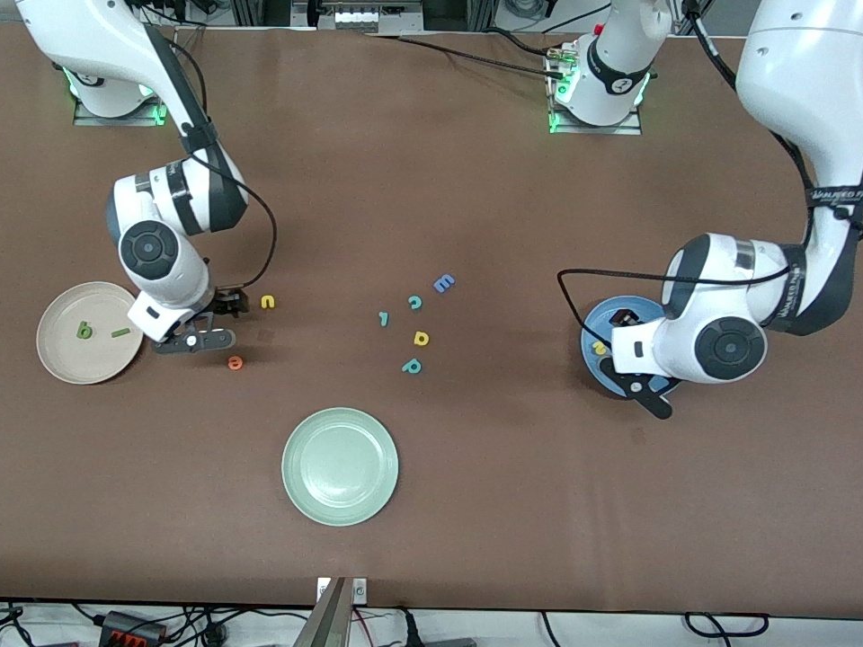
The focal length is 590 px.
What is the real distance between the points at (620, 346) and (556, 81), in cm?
75.2
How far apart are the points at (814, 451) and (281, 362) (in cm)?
96.2
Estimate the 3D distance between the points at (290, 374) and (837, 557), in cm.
97.9
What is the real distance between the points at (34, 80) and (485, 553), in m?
1.34
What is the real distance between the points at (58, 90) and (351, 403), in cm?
93.7
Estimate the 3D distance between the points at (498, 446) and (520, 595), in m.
0.24
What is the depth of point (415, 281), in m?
1.15
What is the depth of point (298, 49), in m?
1.31
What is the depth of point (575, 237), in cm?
117.0
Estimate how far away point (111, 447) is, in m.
1.04
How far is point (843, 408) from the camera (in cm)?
106.1
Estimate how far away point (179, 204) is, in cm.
75.3
